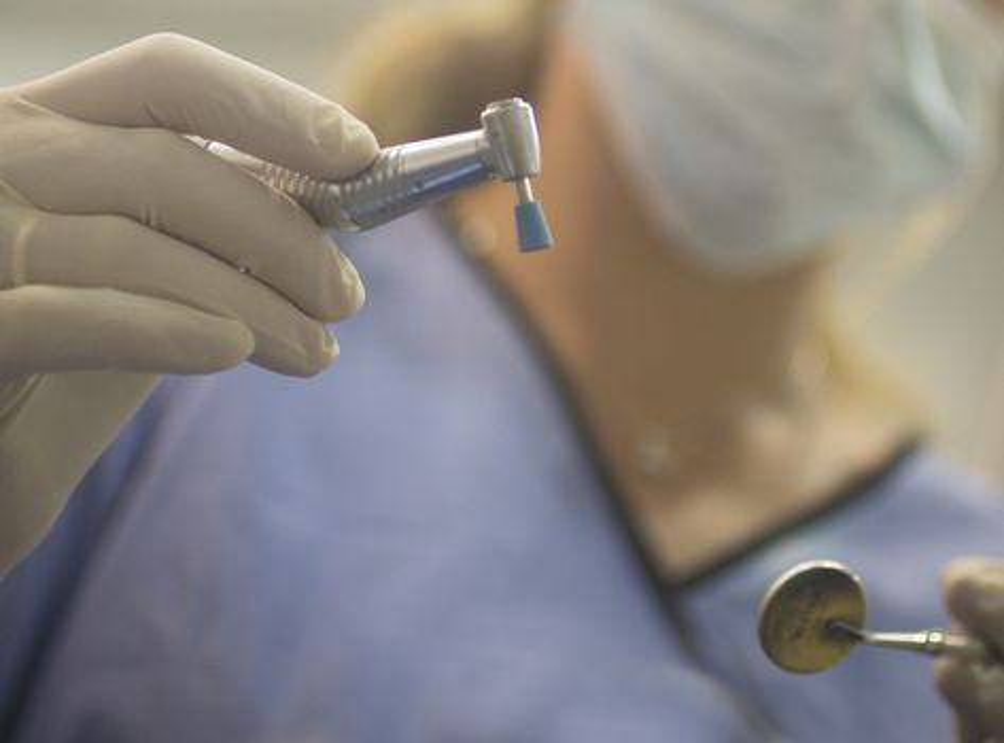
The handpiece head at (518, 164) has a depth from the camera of 33.3cm.
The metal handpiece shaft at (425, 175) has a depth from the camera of 33.5cm.
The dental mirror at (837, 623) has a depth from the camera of 39.1cm.
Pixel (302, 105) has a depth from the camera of 34.3cm.
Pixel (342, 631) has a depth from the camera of 53.1cm.
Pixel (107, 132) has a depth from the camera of 34.9cm.
